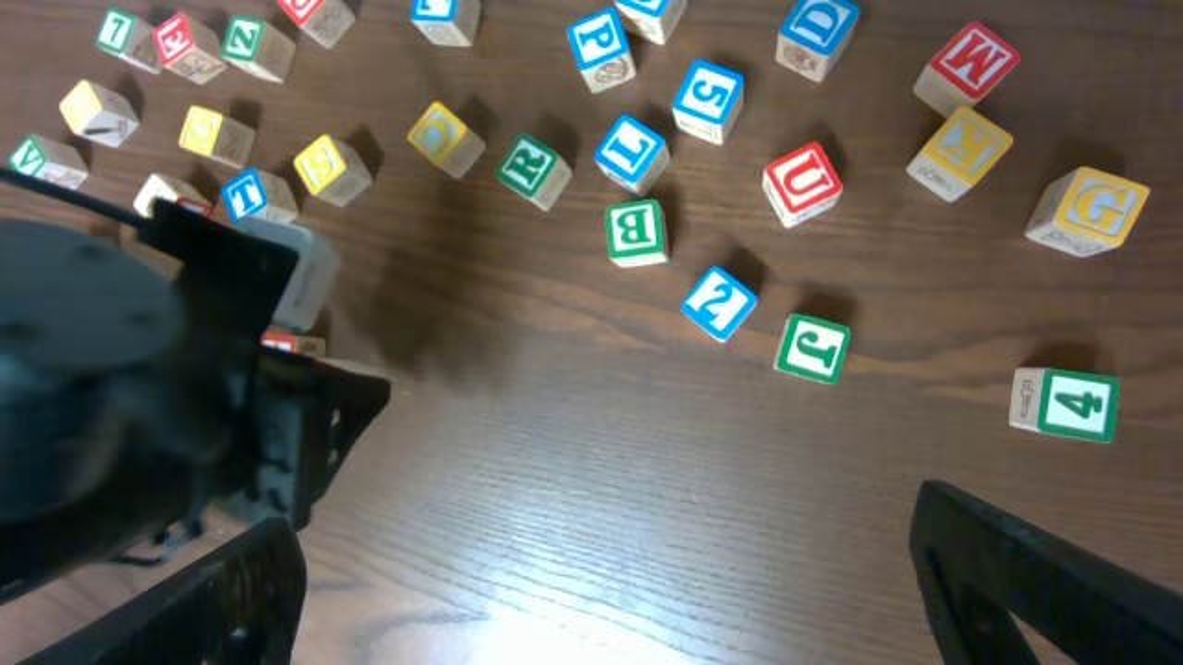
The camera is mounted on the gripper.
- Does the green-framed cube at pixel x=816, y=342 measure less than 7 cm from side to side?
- yes
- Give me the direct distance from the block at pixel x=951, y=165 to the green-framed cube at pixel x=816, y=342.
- approx. 10.8 cm
